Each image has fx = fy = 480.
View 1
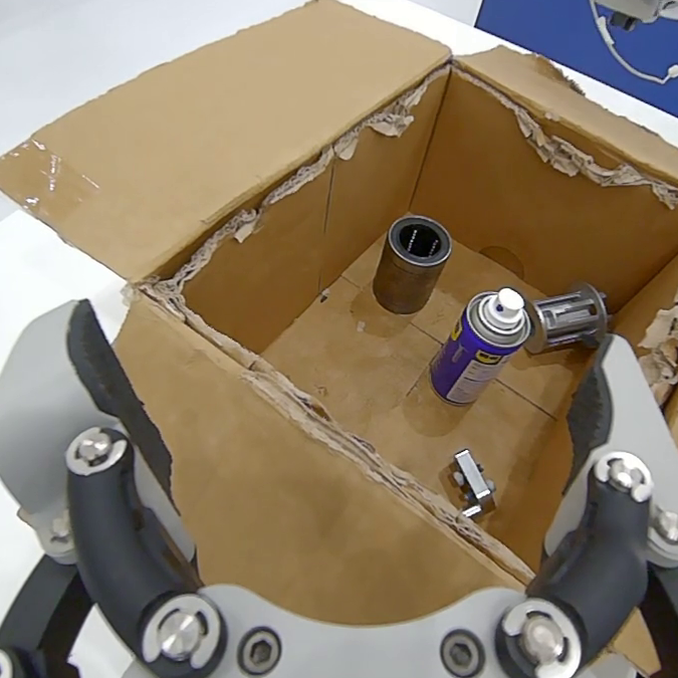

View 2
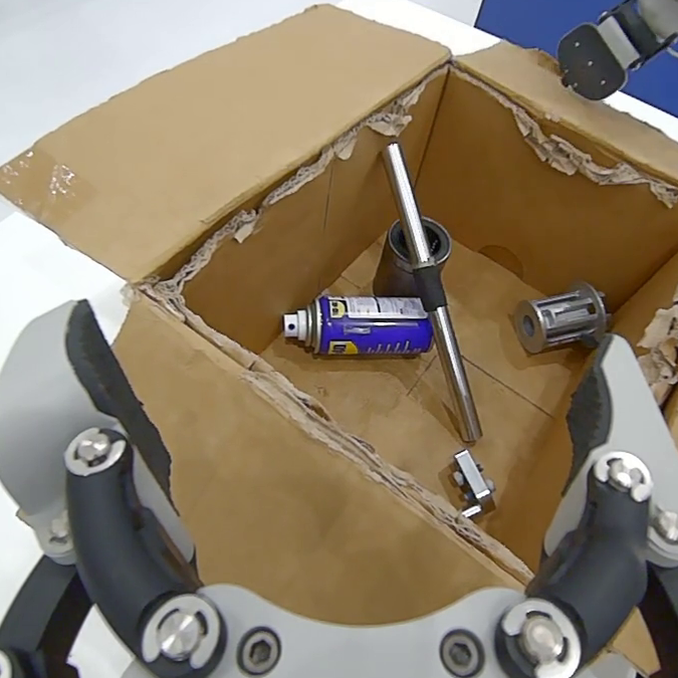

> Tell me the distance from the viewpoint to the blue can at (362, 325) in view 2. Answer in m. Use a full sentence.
The distance from the camera to the blue can at (362, 325) in view 2 is 0.351 meters.
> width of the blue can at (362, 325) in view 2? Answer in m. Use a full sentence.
The blue can at (362, 325) in view 2 measures 0.045 meters across.
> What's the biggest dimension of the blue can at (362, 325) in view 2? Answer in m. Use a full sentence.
The longest side of the blue can at (362, 325) in view 2 is approximately 0.112 meters.
